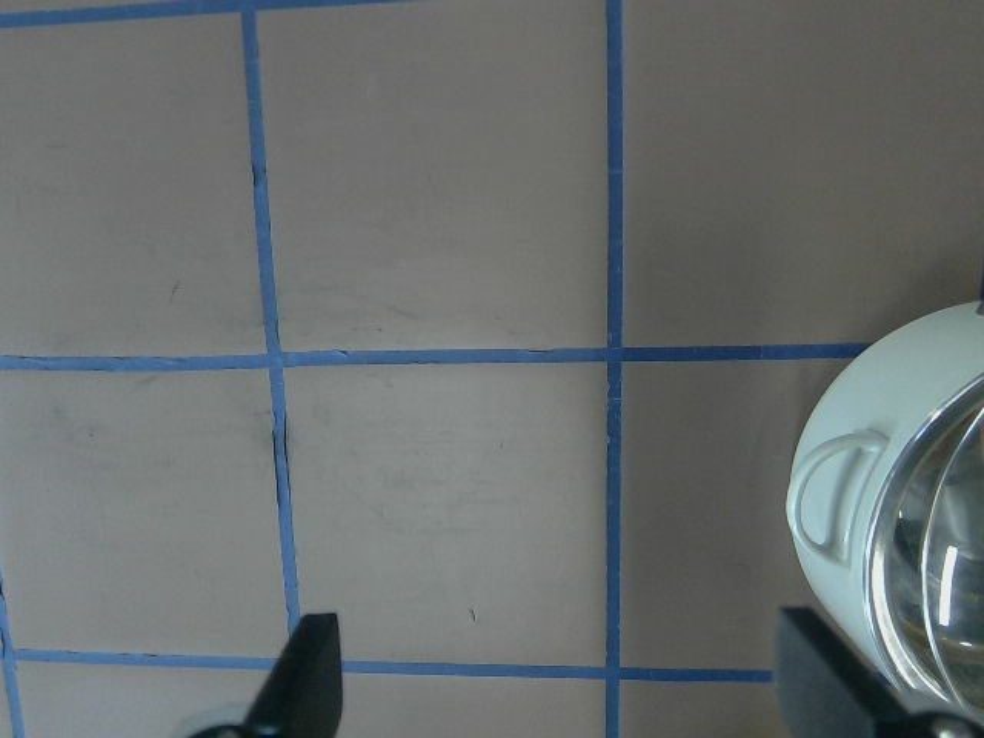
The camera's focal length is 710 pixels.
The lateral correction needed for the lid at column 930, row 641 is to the right.
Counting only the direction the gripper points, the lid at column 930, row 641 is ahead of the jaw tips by 0.242 metres.
